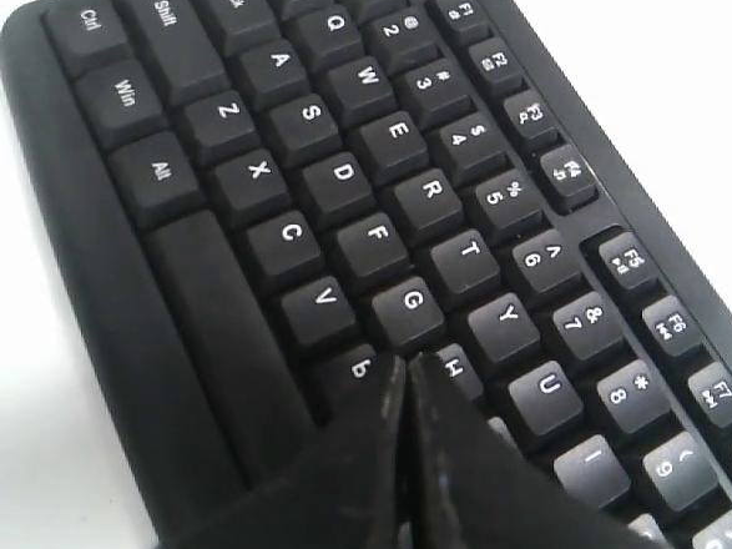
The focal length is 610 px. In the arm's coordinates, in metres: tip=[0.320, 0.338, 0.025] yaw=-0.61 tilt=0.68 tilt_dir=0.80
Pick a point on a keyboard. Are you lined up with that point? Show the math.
Keyboard: at (297, 181)
Going straight down, the gripper lands at: (392, 435)
Offset right in the picture: about -0.025 m
Offset up in the picture: about 0.062 m
Picture right, in the arm's axes = (cos(yaw), sin(yaw)) = (cos(-0.61), sin(-0.61)) = (0.820, -0.573)
Picture up, in the arm's axes = (-sin(yaw), cos(yaw)) = (0.573, 0.820)
Move = offset right * picture right + offset up * picture up = -0.025 * (0.820, -0.573) + 0.062 * (0.573, 0.820) = (0.015, 0.065) m
Goal = tip + move = (0.320, 0.338) + (0.015, 0.065) = (0.335, 0.403) m
Distance to move = sqrt(0.015^2 + 0.065^2) = 0.067 m
Lined up (within 0.02 m)? 0.067 >= 0.02, so no
